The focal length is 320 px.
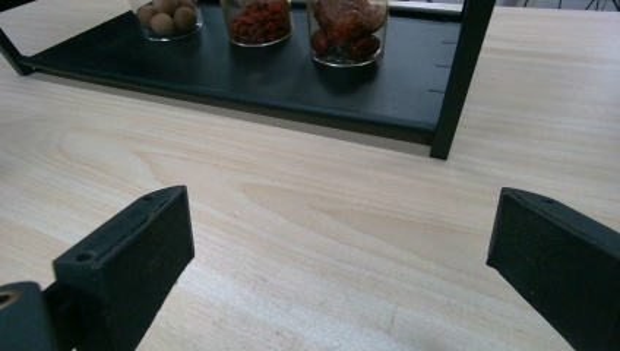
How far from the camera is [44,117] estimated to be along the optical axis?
25.2 cm

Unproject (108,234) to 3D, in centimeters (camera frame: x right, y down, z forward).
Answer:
(-4.2, 1.2, 6.6)

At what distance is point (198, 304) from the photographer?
0.446ft

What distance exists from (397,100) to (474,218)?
3.87 inches

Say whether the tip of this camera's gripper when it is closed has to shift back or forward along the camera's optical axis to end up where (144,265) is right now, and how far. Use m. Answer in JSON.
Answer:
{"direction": "back", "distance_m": 0.043}

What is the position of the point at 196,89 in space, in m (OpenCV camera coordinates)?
(-0.085, -0.064, 0.239)

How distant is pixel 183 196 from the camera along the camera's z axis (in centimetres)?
8.6

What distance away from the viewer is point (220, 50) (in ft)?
0.98

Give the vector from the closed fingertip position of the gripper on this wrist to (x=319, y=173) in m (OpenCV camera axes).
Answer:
(-0.003, -0.008, 0.075)

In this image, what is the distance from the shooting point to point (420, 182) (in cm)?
17.7

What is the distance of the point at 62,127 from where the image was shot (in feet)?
0.79

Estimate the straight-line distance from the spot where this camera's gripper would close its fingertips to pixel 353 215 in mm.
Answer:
55

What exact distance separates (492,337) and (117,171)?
21.6 centimetres

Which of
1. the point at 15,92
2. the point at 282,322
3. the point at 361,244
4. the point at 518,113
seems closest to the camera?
the point at 282,322

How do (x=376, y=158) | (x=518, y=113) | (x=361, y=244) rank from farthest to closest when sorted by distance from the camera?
1. (x=518, y=113)
2. (x=376, y=158)
3. (x=361, y=244)

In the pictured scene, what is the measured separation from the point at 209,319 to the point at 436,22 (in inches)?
12.62

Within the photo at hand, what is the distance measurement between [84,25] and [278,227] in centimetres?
42.8

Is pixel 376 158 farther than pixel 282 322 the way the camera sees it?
Yes

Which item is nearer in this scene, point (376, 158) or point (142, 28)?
point (376, 158)

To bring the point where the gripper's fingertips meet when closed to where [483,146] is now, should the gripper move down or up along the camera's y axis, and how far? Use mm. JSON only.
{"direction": "up", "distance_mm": 24}

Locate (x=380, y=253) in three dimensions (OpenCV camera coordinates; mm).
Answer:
(33, 36, 147)

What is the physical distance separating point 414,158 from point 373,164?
2.5 cm

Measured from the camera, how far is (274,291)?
0.452ft

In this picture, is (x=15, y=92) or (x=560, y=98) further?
(x=15, y=92)

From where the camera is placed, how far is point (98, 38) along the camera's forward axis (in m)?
0.34

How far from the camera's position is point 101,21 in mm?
414

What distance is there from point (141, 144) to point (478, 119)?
0.759ft
